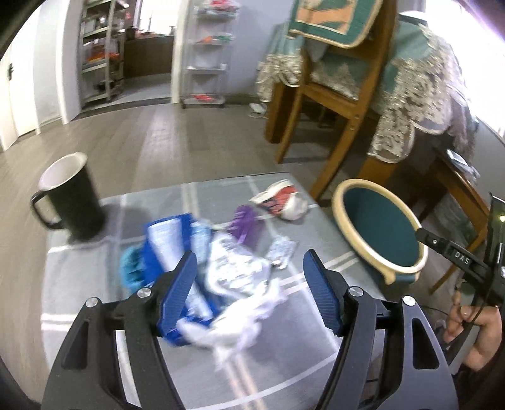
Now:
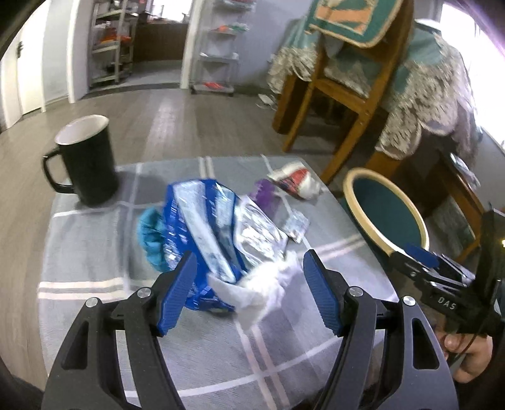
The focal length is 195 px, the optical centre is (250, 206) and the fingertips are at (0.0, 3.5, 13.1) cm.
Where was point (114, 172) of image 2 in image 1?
[99, 207]
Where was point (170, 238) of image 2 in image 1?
[150, 278]
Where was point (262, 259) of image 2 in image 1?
[239, 295]
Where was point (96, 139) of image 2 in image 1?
[76, 178]
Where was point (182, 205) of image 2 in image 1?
[158, 245]
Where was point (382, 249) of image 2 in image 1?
[374, 266]
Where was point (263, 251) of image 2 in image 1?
[240, 287]
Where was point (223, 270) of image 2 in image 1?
[200, 308]
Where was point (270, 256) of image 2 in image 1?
[248, 290]
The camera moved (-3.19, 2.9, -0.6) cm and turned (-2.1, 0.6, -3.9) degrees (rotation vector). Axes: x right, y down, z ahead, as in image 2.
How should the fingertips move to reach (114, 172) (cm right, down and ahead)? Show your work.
Same point in image 1: (99, 207)
Lens distortion: too large to triangulate
Depth ≈ 24.0 cm
Right of the camera ≈ -20.6 cm
Down from the camera ≈ -5.3 cm
Offset = (right, down, depth) − fingertips = (-20.6, -5.3, 24.0) − (0.0, 3.5, 13.1) = (-20.6, -8.8, 10.9) cm
Between the fingers? no
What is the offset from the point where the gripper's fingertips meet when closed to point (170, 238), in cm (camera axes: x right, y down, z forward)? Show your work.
Same point in image 1: (150, 278)
Lens distortion: too large to triangulate
Depth ≈ 17.3 cm
Right of the camera ≈ -7.6 cm
Down from the camera ≈ 3.0 cm
Offset = (right, down, depth) − fingertips = (-7.6, 3.0, 17.3) − (0.0, 3.5, 13.1) = (-7.6, -0.5, 4.2) cm
Between the fingers? no
